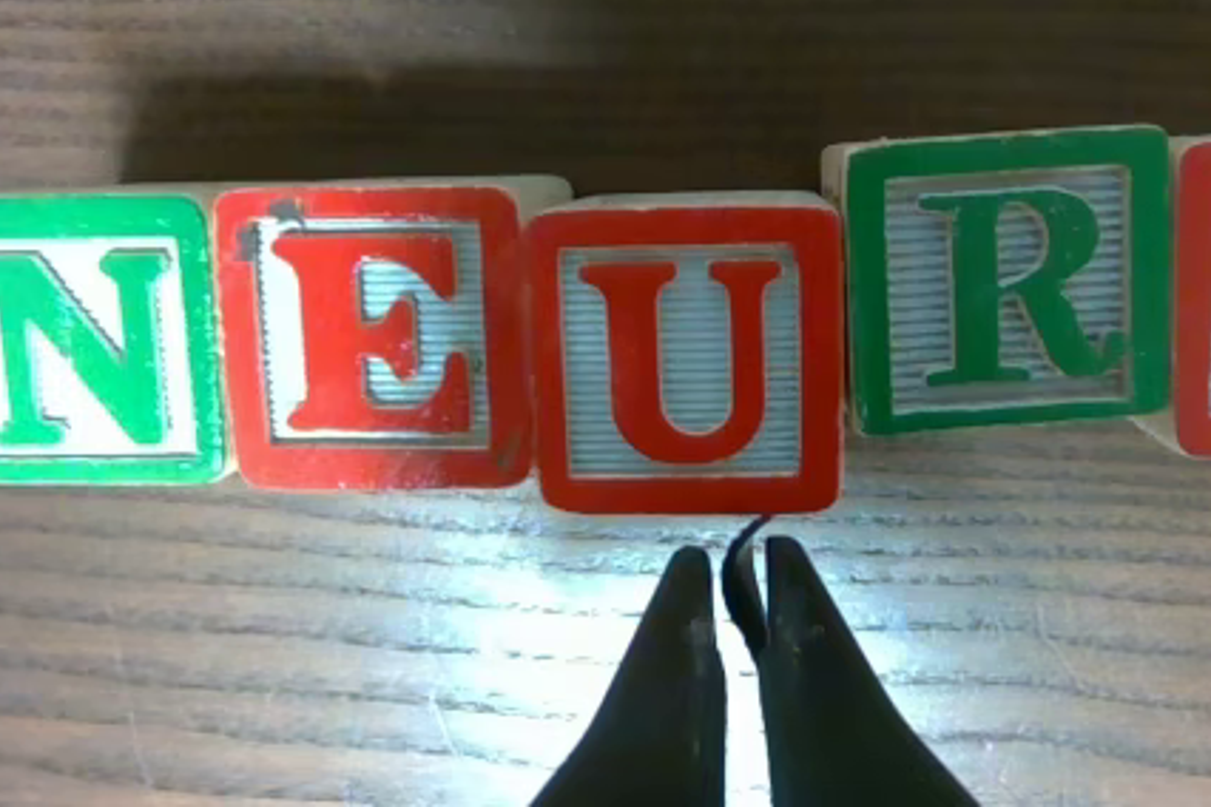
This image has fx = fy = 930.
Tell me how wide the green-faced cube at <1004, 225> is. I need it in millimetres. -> 29
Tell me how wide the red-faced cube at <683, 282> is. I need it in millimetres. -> 29
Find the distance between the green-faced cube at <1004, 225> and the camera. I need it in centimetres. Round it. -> 9
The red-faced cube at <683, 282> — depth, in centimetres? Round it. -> 9
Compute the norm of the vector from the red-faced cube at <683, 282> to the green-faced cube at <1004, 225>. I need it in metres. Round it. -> 0.03
